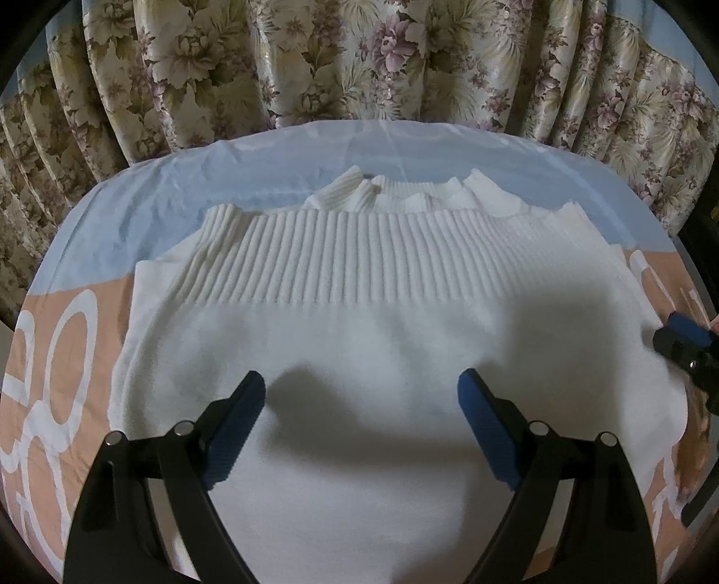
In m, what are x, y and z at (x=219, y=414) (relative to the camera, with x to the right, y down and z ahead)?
(-0.046, 0.040, 0.077)

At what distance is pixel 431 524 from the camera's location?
9.5 centimetres

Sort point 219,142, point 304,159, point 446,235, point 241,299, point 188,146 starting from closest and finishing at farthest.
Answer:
1. point 241,299
2. point 446,235
3. point 304,159
4. point 219,142
5. point 188,146

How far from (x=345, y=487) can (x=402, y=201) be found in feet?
0.669

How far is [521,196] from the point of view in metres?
0.241

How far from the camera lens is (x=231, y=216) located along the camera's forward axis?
7.24 inches

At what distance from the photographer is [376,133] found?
29.8cm

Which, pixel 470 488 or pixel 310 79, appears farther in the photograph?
pixel 310 79

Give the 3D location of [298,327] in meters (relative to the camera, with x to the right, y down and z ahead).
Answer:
(-0.033, 0.018, 0.148)

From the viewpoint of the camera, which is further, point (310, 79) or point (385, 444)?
point (310, 79)

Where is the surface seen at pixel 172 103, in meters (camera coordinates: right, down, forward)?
(-0.340, -0.349, 0.323)

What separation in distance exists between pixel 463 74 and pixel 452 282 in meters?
0.522

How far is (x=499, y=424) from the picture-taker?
74 millimetres

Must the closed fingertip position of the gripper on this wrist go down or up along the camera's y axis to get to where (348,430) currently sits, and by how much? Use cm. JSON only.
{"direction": "down", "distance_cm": 2.7}

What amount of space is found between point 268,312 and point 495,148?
0.340m

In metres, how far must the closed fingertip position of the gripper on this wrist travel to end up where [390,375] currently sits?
0.017

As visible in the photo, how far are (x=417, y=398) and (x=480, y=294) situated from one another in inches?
3.13

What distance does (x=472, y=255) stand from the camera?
18.4cm

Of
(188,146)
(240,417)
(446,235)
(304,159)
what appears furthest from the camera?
(188,146)

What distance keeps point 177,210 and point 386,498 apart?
0.958 ft

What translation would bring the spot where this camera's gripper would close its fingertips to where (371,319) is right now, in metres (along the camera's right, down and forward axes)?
(0.007, -0.021, 0.024)

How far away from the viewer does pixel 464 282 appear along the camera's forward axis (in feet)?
0.560

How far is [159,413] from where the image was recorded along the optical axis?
97mm

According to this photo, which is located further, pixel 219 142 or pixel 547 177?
pixel 219 142

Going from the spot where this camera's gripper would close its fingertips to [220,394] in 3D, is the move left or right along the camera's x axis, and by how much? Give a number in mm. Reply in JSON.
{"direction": "left", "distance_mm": 68}

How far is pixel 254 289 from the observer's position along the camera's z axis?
16.2cm

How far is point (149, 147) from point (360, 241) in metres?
0.619
